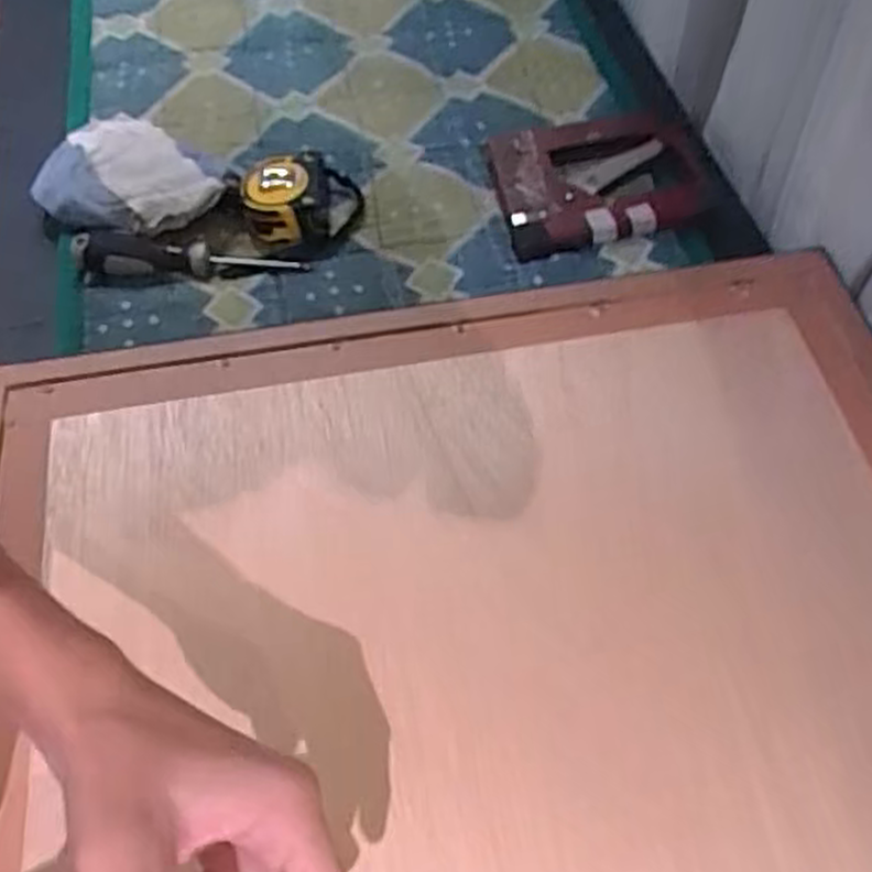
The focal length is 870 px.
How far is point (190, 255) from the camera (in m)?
0.637
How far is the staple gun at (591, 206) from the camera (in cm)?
68.3
